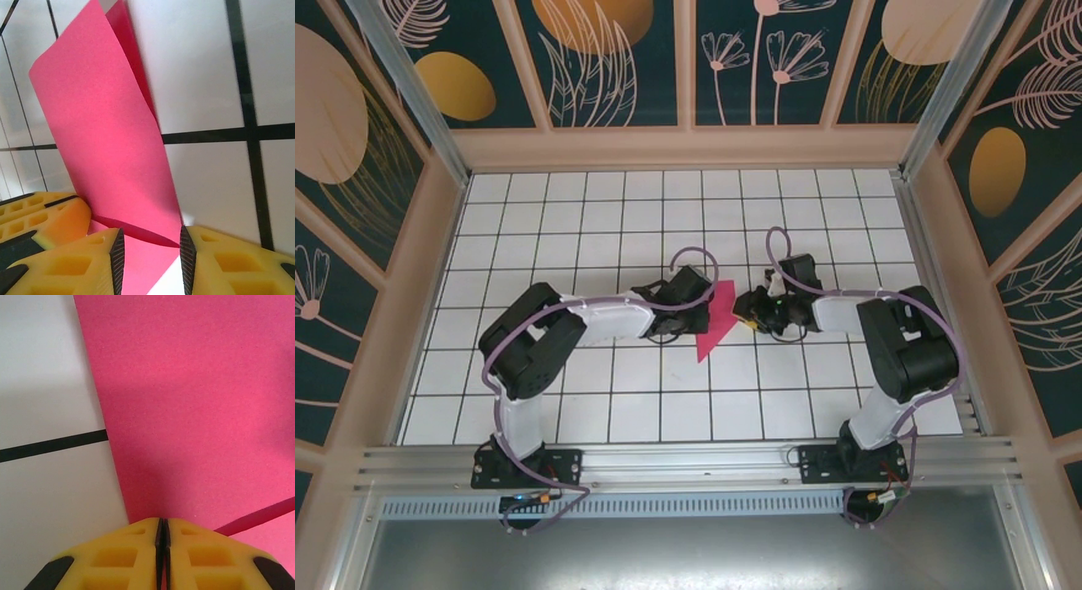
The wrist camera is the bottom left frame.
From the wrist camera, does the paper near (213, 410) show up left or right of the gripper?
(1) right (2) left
1

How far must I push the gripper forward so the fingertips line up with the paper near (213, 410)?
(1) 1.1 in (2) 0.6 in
1

